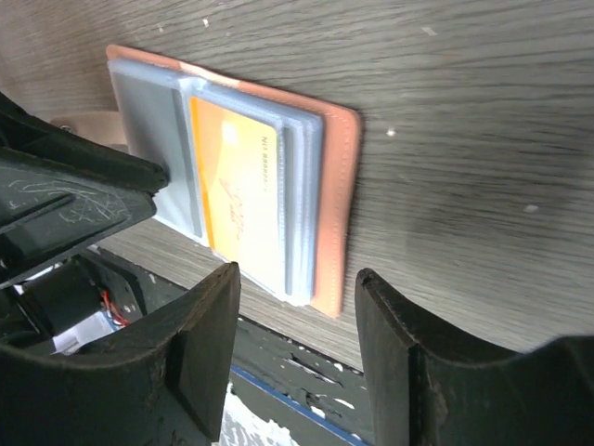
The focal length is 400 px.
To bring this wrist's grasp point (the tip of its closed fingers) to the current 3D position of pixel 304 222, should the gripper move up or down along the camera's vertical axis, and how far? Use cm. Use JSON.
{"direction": "up", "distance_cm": 2.0}

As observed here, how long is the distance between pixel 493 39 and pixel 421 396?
91 millimetres

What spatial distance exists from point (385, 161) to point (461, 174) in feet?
0.09

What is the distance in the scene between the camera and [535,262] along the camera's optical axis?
0.12 metres

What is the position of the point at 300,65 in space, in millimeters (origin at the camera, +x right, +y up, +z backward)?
(1, 58, -148)

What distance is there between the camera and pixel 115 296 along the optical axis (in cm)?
41.7

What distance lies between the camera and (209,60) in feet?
0.59

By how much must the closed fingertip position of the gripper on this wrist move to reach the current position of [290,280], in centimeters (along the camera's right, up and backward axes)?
(-0.2, -0.7, -4.0)

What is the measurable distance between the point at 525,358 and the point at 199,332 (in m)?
0.07

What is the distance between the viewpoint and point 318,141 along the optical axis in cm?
14.8

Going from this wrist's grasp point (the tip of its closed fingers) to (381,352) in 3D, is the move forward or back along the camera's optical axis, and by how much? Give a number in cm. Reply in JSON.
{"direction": "back", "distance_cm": 5.4}

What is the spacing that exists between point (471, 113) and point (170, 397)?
0.348ft

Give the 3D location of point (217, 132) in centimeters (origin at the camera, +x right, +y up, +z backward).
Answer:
(-3.4, 3.9, -17.5)

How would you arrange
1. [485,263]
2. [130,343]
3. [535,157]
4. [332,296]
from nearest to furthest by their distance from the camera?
[130,343] → [535,157] → [485,263] → [332,296]

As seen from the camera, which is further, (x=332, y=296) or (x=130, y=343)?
(x=332, y=296)

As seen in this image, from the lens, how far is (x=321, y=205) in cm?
16.3

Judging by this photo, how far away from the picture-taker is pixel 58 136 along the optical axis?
20.8 centimetres

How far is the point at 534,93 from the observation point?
103 millimetres

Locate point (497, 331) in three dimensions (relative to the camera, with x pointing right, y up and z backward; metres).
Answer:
(0.072, -0.039, -0.142)

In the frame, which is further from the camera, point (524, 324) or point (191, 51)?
point (191, 51)

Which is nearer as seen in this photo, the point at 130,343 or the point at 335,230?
the point at 130,343

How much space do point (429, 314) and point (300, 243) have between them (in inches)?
3.35

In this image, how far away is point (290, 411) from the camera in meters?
0.28

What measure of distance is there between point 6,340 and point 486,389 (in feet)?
1.36

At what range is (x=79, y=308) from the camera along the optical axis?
0.41 m

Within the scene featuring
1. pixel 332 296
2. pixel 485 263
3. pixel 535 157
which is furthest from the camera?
pixel 332 296

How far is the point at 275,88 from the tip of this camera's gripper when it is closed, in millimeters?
75
